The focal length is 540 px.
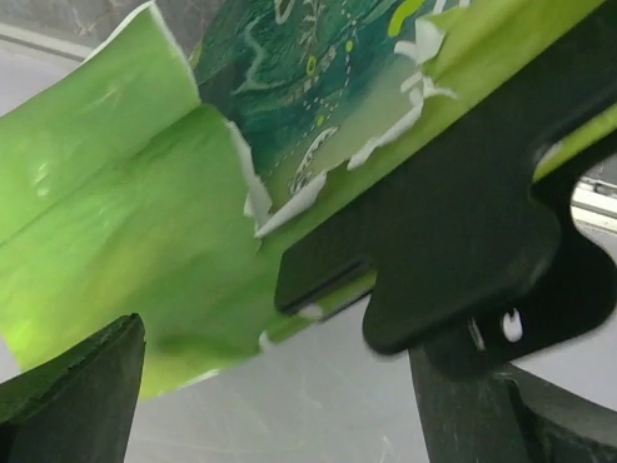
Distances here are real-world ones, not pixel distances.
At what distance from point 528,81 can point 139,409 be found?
0.25m

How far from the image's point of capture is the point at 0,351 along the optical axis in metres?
0.28

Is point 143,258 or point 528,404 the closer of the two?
point 528,404

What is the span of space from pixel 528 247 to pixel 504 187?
1.1 cm

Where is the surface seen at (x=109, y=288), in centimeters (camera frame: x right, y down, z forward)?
(-6.5, 1.9, 17.2)

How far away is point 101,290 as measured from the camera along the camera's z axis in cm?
17.4

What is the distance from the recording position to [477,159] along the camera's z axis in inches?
3.50

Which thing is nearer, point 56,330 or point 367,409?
point 56,330

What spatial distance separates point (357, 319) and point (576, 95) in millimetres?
254

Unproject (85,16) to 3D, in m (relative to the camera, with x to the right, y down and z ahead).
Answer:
(-0.141, -0.136, 0.340)

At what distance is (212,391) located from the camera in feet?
0.93

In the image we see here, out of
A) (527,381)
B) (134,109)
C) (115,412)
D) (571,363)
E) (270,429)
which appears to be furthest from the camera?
(571,363)

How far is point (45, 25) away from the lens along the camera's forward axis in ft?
1.17

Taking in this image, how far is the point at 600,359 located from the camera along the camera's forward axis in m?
0.33

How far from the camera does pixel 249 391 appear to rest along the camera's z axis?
0.29 metres

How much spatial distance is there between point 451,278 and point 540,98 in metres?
0.03

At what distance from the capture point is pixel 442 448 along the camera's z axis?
118mm
